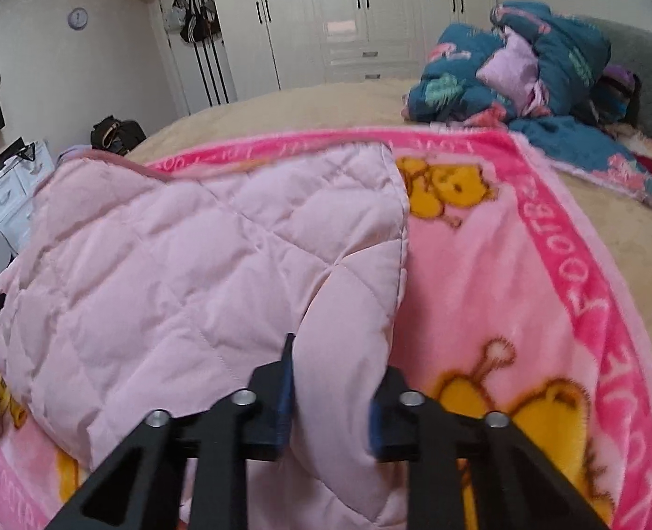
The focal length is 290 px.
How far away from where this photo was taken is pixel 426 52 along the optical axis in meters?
1.828

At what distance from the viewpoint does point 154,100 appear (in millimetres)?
2323

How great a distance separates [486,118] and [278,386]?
0.678 meters

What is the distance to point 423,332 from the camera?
21.1 centimetres

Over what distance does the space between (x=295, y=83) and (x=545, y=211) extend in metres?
2.425

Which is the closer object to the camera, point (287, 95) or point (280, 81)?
point (287, 95)

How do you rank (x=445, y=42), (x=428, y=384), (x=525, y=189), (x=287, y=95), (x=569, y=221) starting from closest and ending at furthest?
1. (x=428, y=384)
2. (x=569, y=221)
3. (x=525, y=189)
4. (x=445, y=42)
5. (x=287, y=95)

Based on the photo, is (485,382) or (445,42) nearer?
(485,382)

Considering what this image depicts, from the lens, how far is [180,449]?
0.201 ft

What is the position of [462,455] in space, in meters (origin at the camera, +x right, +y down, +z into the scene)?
(0.038, 0.052, 0.059)

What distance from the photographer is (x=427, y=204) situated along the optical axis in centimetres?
33.9

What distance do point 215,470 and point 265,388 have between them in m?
0.037

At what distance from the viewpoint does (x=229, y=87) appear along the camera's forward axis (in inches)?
102.92

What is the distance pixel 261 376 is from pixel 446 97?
0.710 meters

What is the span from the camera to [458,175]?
379 millimetres

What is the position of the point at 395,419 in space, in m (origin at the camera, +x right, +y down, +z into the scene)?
(0.020, 0.045, 0.073)

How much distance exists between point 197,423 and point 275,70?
264.0 centimetres

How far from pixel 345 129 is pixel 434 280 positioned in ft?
1.534

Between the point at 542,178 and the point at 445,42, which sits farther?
the point at 445,42

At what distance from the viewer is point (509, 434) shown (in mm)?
56

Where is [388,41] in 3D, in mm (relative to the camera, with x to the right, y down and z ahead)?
(511, -1853, 1804)

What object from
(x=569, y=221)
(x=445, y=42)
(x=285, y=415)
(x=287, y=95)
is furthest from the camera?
(x=287, y=95)

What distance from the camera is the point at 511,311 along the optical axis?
8.03 inches
